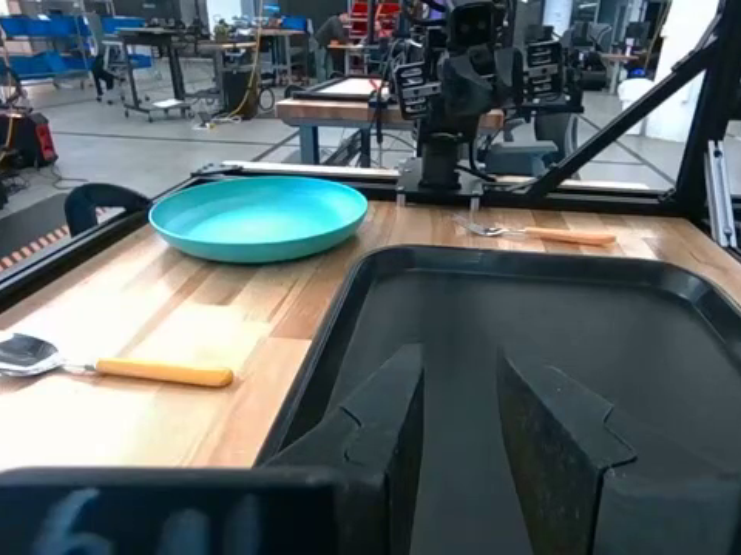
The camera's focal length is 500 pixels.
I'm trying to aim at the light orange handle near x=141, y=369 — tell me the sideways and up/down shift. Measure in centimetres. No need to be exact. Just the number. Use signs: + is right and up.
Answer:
(-21, -13)
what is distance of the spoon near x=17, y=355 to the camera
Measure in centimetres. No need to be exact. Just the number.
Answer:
36
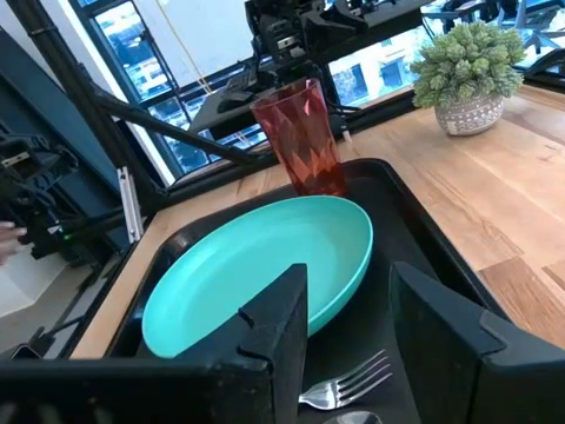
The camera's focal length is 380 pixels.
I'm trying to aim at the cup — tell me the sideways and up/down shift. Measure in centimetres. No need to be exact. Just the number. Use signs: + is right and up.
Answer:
(-4, 1)
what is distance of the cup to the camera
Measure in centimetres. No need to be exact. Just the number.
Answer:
45
